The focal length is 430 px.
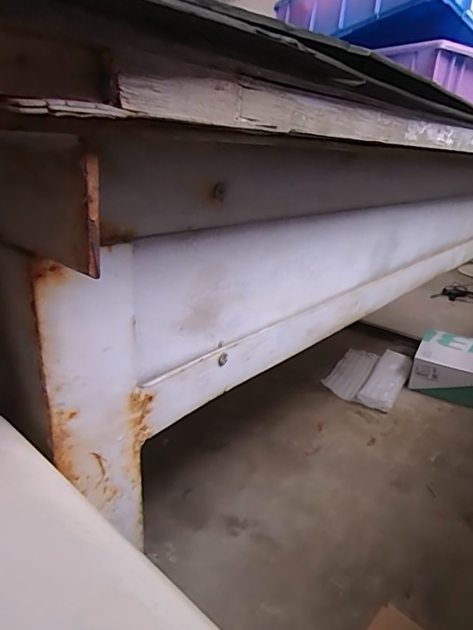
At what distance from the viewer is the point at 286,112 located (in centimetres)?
17.5

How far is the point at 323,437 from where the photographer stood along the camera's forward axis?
1219mm

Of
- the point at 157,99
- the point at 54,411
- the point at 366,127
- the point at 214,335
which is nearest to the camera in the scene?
the point at 157,99

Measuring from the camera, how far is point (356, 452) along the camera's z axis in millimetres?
1164

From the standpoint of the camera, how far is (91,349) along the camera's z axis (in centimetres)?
20.3

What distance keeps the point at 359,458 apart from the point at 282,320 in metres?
0.952

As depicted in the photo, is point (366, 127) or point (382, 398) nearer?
point (366, 127)

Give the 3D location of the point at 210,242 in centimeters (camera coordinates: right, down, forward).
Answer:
(-1.5, -4.2, 25.1)

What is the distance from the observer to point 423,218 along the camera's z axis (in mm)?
518

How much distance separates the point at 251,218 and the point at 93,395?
14.1 centimetres

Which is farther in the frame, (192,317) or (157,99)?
(192,317)

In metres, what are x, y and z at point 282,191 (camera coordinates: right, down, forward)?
(0.030, -0.080, 0.279)

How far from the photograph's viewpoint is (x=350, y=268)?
396 mm

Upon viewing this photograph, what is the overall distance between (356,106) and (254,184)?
70 mm

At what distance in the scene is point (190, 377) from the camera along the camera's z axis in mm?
261

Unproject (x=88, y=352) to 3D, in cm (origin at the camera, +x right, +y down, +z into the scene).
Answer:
(-6.9, 1.8, 20.2)

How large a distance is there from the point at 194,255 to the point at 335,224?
151 millimetres

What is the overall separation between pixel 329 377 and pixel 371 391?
18.8 centimetres

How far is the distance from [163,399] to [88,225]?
0.442ft

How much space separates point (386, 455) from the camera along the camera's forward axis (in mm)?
1146

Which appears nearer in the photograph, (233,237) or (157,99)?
(157,99)

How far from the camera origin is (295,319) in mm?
339

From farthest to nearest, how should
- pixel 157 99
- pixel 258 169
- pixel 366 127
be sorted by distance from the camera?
pixel 258 169, pixel 366 127, pixel 157 99
